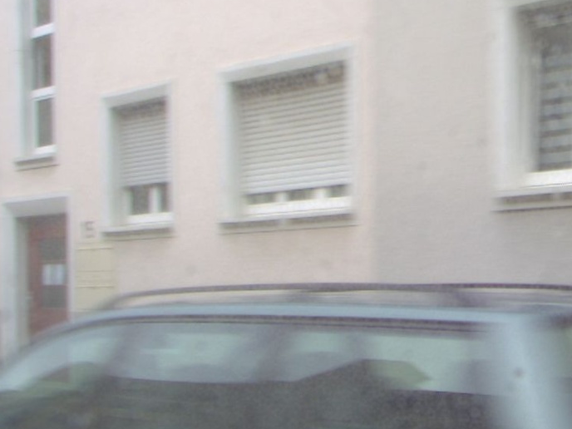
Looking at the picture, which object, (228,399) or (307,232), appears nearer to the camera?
(228,399)

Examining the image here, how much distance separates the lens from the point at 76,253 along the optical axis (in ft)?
36.2

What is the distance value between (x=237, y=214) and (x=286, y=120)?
111 centimetres

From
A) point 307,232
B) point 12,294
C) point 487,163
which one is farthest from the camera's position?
point 12,294

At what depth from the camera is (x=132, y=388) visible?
9.80 feet

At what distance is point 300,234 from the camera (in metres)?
8.31

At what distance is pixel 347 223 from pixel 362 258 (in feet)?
1.21

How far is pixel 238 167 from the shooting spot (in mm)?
9163

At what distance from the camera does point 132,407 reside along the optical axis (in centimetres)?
304

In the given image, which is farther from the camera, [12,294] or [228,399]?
[12,294]

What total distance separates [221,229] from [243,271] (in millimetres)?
542

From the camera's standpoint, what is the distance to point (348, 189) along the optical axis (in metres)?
8.24

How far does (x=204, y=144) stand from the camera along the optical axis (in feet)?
30.9

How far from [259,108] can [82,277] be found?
132 inches

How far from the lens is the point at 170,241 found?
32.0 ft

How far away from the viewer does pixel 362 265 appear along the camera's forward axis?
7.71 m

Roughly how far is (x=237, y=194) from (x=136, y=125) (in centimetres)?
207

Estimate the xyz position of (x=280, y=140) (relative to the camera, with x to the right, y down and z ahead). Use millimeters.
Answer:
(-19, -726, 8859)

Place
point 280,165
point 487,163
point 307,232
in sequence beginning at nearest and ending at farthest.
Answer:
1. point 487,163
2. point 307,232
3. point 280,165

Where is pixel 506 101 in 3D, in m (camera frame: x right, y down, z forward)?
(1.70, -0.86, 6.25)

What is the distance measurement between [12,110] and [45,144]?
2.46ft

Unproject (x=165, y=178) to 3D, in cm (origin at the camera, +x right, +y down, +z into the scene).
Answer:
(-131, -38, 1015)
